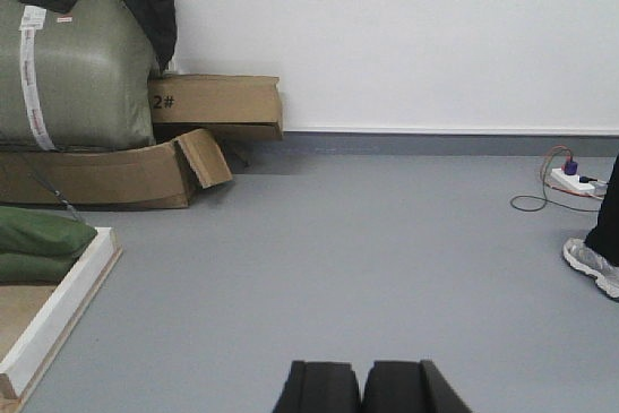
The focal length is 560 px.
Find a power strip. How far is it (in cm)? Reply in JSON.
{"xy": [569, 181], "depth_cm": 236.3}
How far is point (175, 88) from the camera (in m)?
2.226
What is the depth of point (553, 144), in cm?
262.9
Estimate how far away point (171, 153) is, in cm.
202.6
